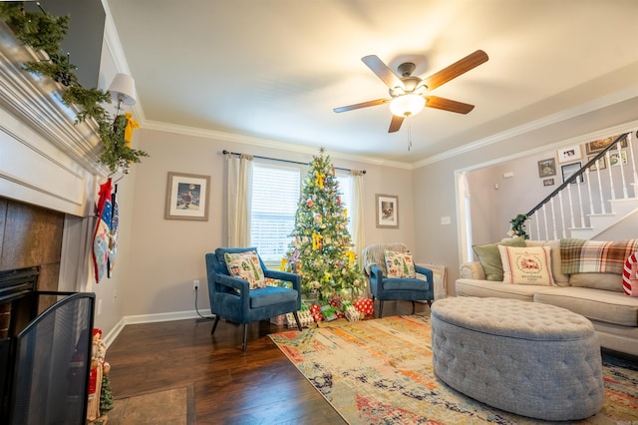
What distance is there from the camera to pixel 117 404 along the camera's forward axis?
5.26ft

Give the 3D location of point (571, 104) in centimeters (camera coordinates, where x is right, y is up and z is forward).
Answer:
(277, 118, 299)

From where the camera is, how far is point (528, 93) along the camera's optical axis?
2781 millimetres

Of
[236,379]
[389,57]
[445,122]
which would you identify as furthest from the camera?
[445,122]

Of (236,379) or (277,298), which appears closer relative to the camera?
(236,379)

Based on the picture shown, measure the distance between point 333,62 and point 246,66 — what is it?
2.51 ft

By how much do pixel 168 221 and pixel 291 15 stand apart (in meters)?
2.79

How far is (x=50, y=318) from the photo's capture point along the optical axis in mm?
928

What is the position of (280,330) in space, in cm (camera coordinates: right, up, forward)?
(-42, -129, 299)

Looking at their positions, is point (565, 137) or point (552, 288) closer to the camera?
point (552, 288)

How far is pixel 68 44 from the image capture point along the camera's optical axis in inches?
50.1

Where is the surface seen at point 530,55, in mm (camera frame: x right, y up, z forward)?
(1730, 1282, 2229)

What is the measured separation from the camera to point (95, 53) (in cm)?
160

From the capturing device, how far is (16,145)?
1.00 meters

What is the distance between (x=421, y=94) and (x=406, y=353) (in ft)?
7.39

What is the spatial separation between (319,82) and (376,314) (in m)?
2.88

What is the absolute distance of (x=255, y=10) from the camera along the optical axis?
184cm

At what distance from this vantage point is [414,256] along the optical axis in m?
5.15

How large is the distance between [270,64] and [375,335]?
2.77 m

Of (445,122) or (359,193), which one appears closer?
(445,122)

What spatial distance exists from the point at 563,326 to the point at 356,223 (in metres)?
3.14

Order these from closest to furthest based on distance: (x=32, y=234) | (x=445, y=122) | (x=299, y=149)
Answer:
(x=32, y=234)
(x=445, y=122)
(x=299, y=149)

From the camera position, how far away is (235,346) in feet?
8.27
